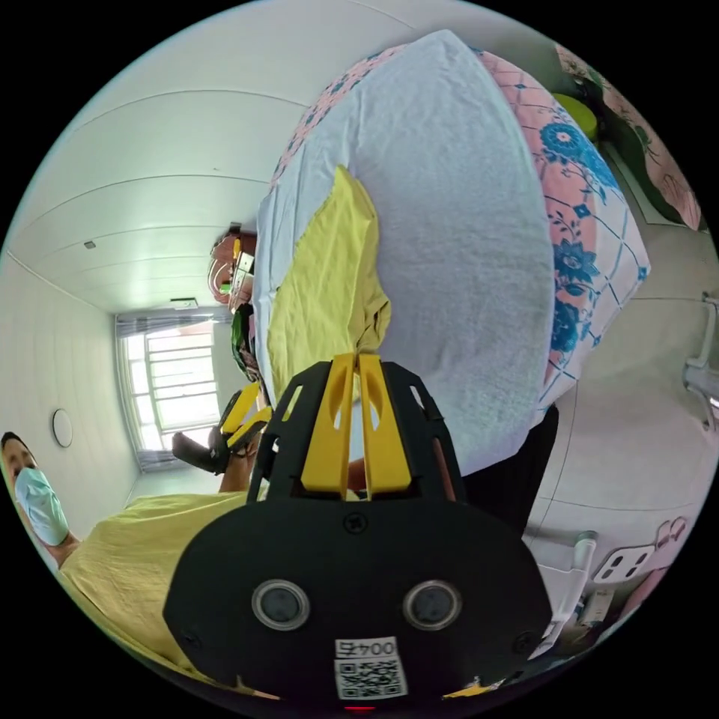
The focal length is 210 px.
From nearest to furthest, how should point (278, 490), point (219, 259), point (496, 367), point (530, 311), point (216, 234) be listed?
point (278, 490) < point (530, 311) < point (496, 367) < point (216, 234) < point (219, 259)

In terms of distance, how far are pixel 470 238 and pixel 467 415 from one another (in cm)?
20.9

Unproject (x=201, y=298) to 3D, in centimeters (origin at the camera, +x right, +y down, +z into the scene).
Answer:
(-277.0, -116.1, 290.5)

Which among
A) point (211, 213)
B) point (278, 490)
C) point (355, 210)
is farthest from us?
point (211, 213)

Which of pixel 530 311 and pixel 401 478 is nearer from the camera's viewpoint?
pixel 401 478

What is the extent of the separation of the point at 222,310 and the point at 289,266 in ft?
12.799

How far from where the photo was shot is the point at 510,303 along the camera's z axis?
178mm

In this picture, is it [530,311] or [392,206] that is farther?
[392,206]

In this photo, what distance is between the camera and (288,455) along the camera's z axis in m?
0.066

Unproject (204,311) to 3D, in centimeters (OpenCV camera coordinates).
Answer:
(-303.6, -105.1, 331.5)

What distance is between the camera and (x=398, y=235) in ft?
0.897

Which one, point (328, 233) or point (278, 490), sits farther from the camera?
point (328, 233)

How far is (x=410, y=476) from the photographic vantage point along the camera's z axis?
62 millimetres

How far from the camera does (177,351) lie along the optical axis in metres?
3.170

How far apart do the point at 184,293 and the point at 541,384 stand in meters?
3.934

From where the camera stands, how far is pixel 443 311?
24.1 cm

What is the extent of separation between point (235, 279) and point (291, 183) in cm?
188.4

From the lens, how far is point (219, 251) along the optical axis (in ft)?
5.064

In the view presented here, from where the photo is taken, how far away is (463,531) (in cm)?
4.1

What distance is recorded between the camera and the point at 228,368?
3693 mm

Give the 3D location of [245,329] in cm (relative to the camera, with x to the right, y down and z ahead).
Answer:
(-119.9, -36.7, 195.0)

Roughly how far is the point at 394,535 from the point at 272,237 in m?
1.023

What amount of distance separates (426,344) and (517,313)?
121 millimetres
